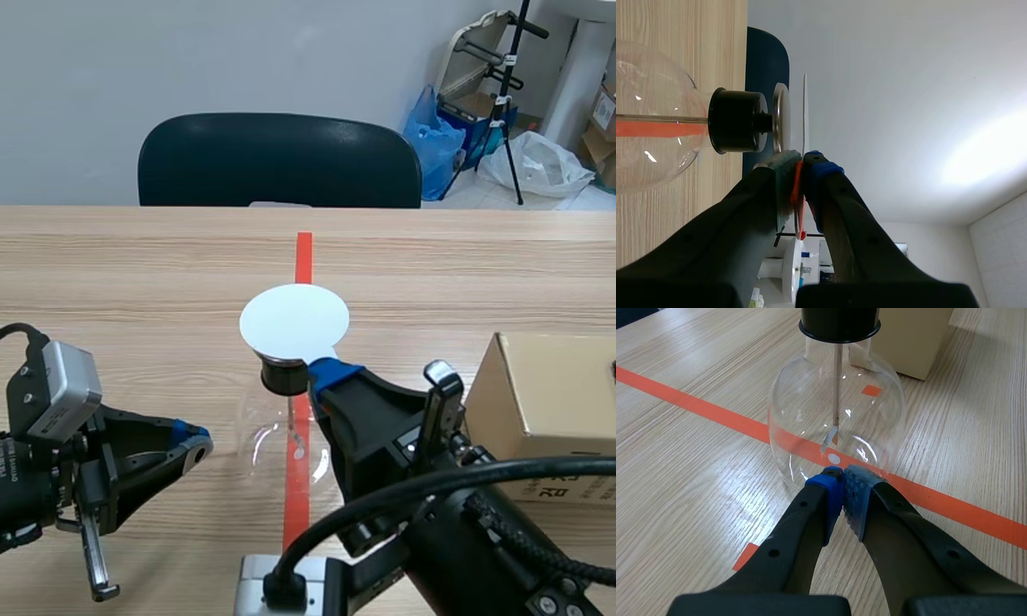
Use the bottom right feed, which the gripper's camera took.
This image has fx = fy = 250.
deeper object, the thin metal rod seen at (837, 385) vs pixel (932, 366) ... pixel (932, 366)
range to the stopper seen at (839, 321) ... 10.6 cm
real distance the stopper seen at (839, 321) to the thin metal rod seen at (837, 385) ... 2.9 cm
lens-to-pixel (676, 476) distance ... 20.6 cm
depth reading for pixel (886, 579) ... 10.4 cm
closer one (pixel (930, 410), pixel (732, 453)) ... pixel (732, 453)
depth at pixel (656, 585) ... 15.5 cm
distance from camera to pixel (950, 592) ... 6.6 cm
